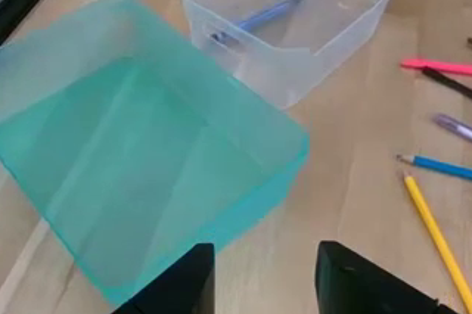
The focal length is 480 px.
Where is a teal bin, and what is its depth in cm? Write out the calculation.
Position in the image: (130, 167)
Opposite edges: (30, 202), (214, 62)
Apparent size = √((214 − 30)² + (202 − 62)²) = 231 px
Actual size ≈ 19.5 cm
Distance from the camera = focal length × actual size / apparent size = 480 × 19.5 / 231 = 40.5 cm
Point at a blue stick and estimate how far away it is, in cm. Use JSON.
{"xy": [257, 16], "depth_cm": 53.0}
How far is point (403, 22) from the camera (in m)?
0.533
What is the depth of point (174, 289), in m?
0.079
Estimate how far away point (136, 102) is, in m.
0.463
